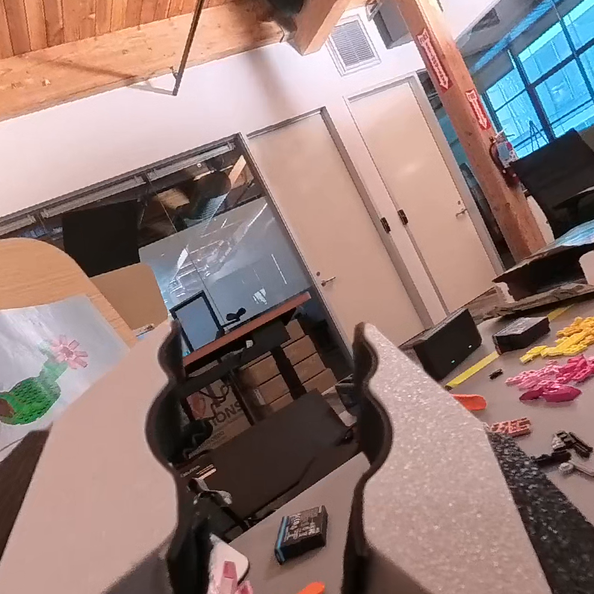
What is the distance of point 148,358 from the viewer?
110 millimetres

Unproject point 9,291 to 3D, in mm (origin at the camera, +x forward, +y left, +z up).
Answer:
(461, 280, 1)

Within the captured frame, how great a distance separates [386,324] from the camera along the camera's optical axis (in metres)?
4.88

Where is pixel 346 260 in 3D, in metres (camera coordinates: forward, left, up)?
(4.841, -0.467, 0.295)

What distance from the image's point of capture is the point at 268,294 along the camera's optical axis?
442.5 cm

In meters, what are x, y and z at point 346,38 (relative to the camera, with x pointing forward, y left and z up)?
(5.313, -0.466, 2.460)

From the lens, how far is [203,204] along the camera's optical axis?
14.357 ft

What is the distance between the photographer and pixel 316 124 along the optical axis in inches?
198.44

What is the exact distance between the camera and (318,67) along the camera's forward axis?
16.841 feet

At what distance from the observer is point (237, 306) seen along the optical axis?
426.8cm

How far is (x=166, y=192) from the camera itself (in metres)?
4.27

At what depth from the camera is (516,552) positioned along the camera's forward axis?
6.7 centimetres

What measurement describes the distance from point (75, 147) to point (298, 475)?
4.04 m
